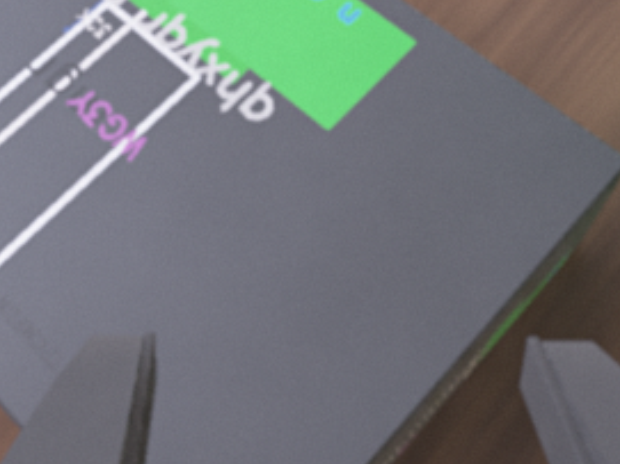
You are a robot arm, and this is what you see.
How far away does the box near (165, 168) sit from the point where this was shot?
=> 18.4 centimeters.
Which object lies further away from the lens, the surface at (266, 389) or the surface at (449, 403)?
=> The surface at (449, 403).
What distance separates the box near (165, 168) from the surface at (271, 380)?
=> 4.5 centimeters.
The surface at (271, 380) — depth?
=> 17.0 centimeters.
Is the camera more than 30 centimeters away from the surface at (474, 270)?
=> No.
